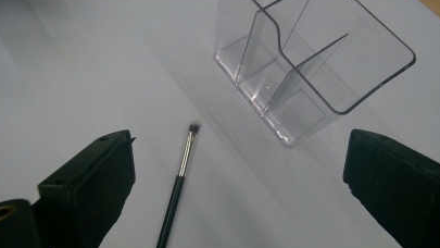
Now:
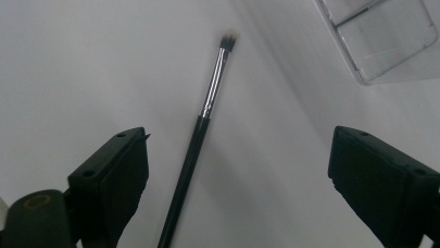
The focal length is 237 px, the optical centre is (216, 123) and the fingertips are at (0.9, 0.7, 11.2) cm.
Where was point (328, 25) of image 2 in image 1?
[257, 114]
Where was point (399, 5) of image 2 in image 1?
[297, 100]
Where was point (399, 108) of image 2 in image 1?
[316, 161]
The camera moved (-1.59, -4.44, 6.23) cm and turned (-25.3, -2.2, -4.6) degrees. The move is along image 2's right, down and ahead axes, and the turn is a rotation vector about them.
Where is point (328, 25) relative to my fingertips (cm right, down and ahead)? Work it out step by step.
Same point in image 1: (257, 114)
Lens distortion: small
Without the rotation = (257, 114) rotated by (25.3, 2.2, 4.6) degrees = (278, 4)
Parallax in x = 278 - 328 = -50 px
Pixels from centre = 278 - 216 = 62 px
Depth = (focal length * move right - pixels from centre * move ahead) / parallax = (237 * (-1.59) - 62 * 6.23) / (-50) = (-376.83 - 386.26) / (-50) = -763.09 / (-50) = 15.3 cm
Right of the camera = (x - centre x) * depth / focal length = (328 - 216) * 15.3 / 237 = 7.2 cm
Down from the camera = (y - centre y) * depth / focal length = (25 - 123) * 15.3 / 237 = -6.3 cm
From the fingertips = (right, down, depth) - fingertips = (7.2, -6.3, 15.3) - (0.9, 0.7, 11.2) = (6.3, -7.0, 4.1) cm
Between the fingers? no
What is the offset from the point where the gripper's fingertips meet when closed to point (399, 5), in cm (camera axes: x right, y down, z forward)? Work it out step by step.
Same point in image 1: (297, 100)
Lens distortion: small
Without the rotation = (297, 100) rotated by (25.3, 2.2, 4.6) degrees = (327, -11)
Parallax in x = 327 - 399 = -72 px
Pixels from centre = 327 - 216 = 111 px
Depth = (focal length * move right - pixels from centre * move ahead) / parallax = (237 * (-1.59) - 111 * 6.23) / (-72) = (-376.83 - 691.53) / (-72) = -1068.36 / (-72) = 14.8 cm
Right of the camera = (x - centre x) * depth / focal length = (399 - 216) * 14.8 / 237 = 11.4 cm
Down from the camera = (y - centre y) * depth / focal length = (5 - 123) * 14.8 / 237 = -7.4 cm
From the fingertips = (right, down, depth) - fingertips = (11.4, -7.4, 14.8) - (0.9, 0.7, 11.2) = (10.5, -8.1, 3.6) cm
Between the fingers? no
